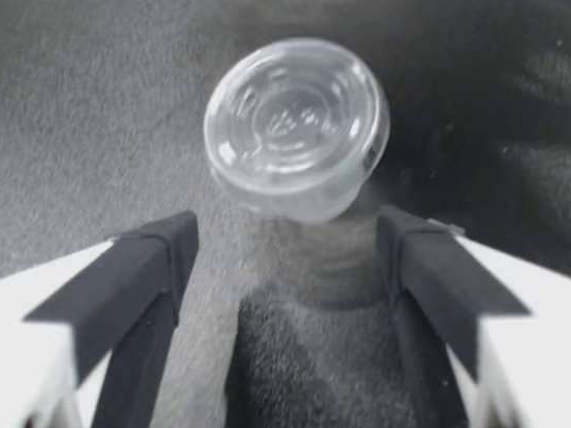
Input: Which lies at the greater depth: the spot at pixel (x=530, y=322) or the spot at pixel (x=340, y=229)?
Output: The spot at pixel (x=340, y=229)
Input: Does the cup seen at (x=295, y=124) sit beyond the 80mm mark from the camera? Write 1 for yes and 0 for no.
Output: 1
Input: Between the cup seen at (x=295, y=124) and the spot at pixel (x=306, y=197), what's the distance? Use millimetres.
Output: 17mm
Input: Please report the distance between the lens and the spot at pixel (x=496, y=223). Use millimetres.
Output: 172mm
